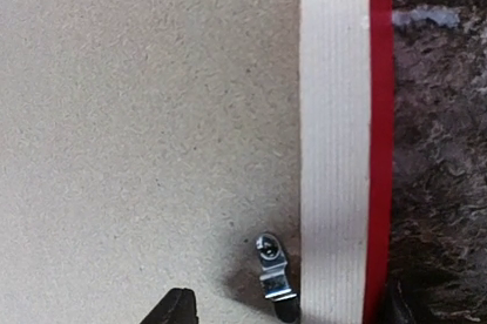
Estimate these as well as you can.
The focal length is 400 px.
In the direction the fingers point, how far is the small metal turn clip near (276, 282) ahead of the jaws (inches)?
0.5 inches
